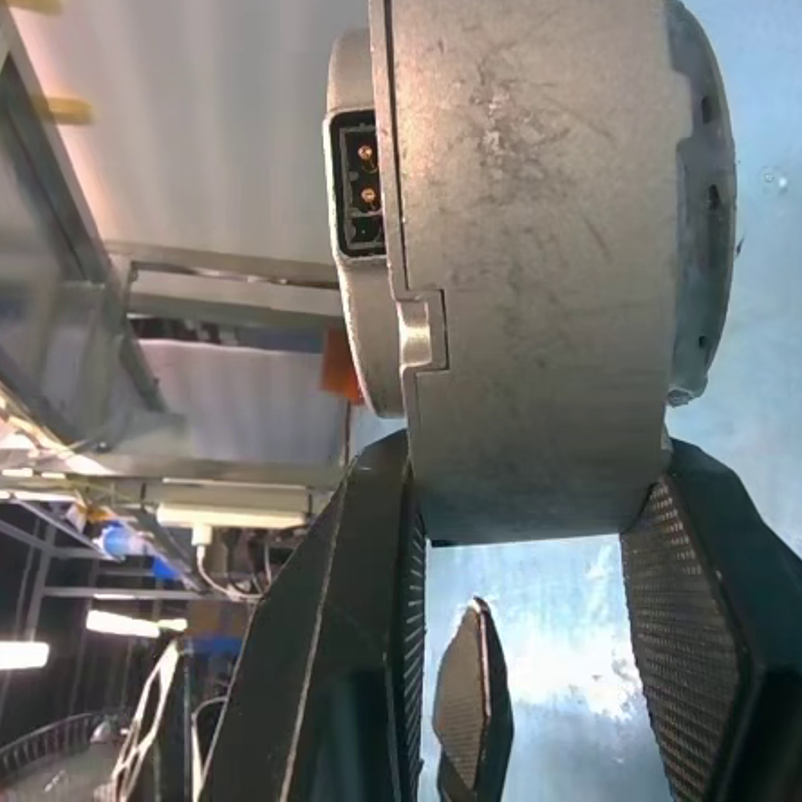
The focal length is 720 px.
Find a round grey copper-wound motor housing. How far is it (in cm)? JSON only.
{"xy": [550, 143], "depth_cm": 7.0}
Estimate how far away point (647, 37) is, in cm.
6.9
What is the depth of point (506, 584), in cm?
37.5
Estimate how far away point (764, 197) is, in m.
0.197
